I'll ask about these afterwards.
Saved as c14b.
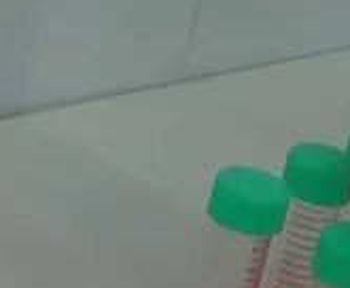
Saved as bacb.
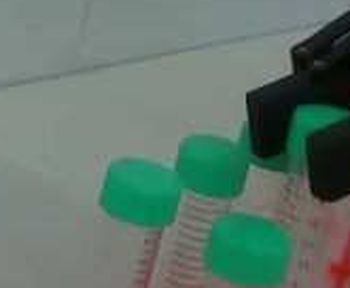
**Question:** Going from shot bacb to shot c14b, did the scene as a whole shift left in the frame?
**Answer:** no

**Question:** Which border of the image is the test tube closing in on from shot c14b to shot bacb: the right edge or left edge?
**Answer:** left edge

